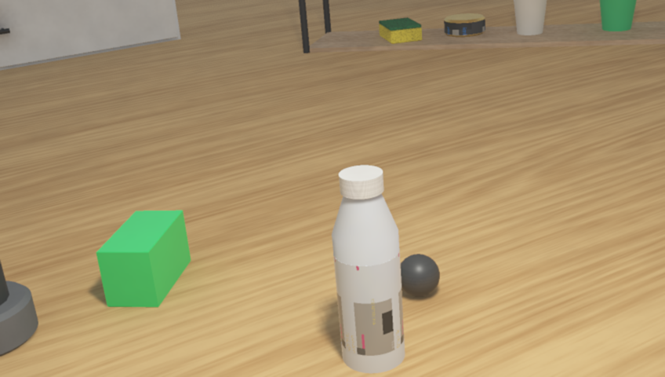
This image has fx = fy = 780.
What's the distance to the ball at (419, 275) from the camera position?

25.1 inches

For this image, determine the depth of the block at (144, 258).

26.0 inches

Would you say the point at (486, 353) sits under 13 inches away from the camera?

No

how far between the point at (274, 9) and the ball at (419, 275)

68.1 inches

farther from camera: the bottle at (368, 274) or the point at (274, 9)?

The point at (274, 9)

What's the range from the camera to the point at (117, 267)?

26.3 inches

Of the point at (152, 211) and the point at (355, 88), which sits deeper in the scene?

The point at (355, 88)

